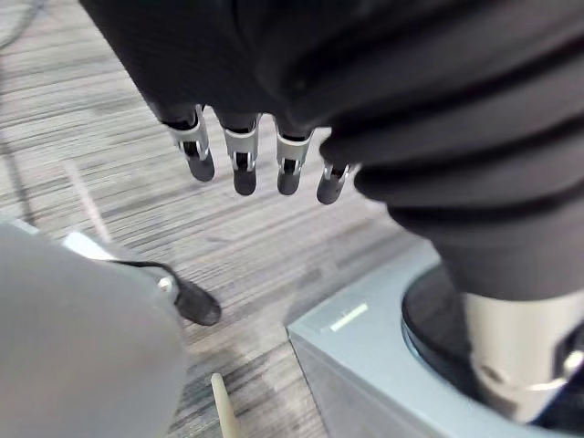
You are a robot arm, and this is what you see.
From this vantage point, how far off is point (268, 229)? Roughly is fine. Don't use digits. sixty-seven centimetres
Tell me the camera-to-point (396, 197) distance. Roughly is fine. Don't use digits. seven centimetres
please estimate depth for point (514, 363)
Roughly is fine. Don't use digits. thirteen centimetres
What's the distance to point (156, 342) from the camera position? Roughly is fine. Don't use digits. seventeen centimetres
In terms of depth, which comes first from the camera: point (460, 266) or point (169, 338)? point (460, 266)
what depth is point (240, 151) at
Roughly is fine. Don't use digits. eighteen centimetres
